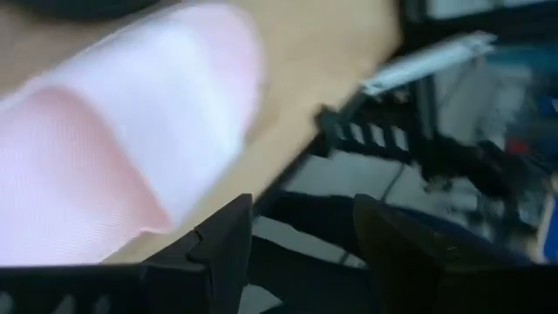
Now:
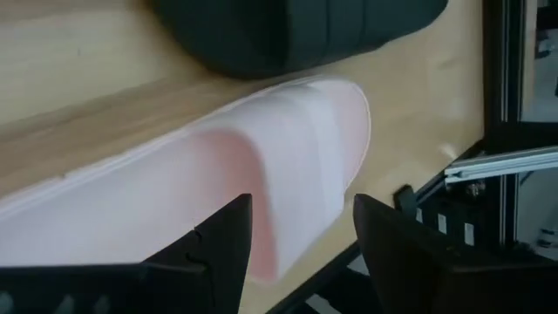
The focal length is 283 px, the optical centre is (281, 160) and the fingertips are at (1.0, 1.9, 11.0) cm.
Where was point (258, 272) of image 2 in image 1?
[150, 223]
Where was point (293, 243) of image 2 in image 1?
[180, 193]
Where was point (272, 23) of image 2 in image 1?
out of view
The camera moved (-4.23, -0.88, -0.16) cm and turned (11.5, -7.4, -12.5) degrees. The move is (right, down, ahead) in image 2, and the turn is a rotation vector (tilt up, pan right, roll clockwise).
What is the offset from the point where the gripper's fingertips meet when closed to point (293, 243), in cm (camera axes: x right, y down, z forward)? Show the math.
Same point in image 1: (180, 193)
Lens distortion: small
Without the rotation = (180, 193) rotated by (-11.5, 7.4, 12.5) degrees = (206, 231)
Parallax in x = 206 - 293 = -87 px
Pixels from centre = 206 - 281 = -75 px
Depth = (focal length * move right - pixels from centre * move ahead) / parallax = (283 * (-4.23) - (-75) * (-0.16)) / (-87) = (-1197.09 - 12) / (-87) = -1209.09 / (-87) = 13.9 cm
Right of the camera = (x - centre x) * depth / focal length = (293 - 281) * 13.9 / 283 = 0.6 cm
Down from the camera = (y - centre y) * depth / focal length = (243 - 160) * 13.9 / 283 = 4.1 cm
Offset = (right, down, depth) - fingertips = (0.6, 4.1, 13.9) - (1.0, 1.9, 11.0) = (-0.4, 2.2, 2.9) cm
Between the fingers? no
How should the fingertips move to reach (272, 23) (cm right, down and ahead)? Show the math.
Same point in image 1: out of view, so can't triangulate
Depth ~ 14.6 cm
Right of the camera = (x - centre x) * depth / focal length = (272 - 281) * 14.6 / 283 = -0.5 cm
Down from the camera = (y - centre y) * depth / focal length = (23 - 160) * 14.6 / 283 = -7.1 cm
Offset = (right, down, depth) - fingertips = (-0.5, -7.1, 14.6) - (1.0, 1.9, 11.0) = (-1.5, -9.0, 3.6) cm
Between the fingers? no
